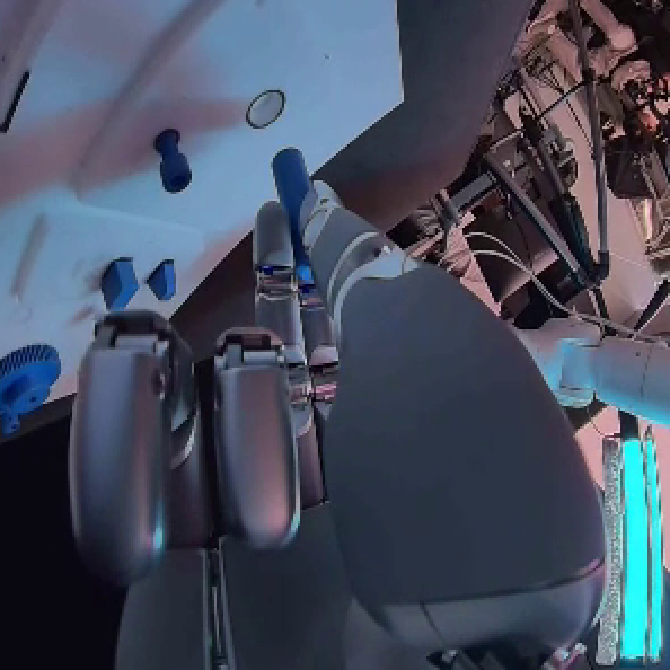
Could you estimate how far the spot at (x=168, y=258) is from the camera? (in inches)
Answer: 7.4 in
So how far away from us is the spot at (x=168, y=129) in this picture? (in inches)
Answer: 4.3 in
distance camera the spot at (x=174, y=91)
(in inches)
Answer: 3.7 in
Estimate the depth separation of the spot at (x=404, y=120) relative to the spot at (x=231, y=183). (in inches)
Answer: 2.8 in
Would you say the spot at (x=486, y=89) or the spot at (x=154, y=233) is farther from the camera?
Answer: the spot at (x=486, y=89)
